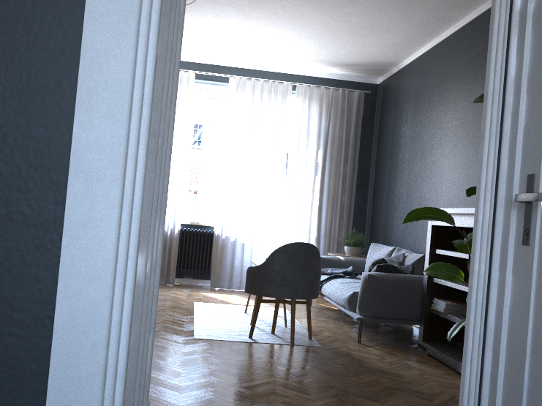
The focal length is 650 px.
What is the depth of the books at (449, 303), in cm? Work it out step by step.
Opposite edges: (432, 303), (465, 306)
Actual size ≈ 26.5 cm
Size in the image = √((465 - 432)² + (306 - 303)²) = 33 px
Distance from the camera = focal length · actual size / size in the image = 650 · 26.5 / 33 = 522.0 cm
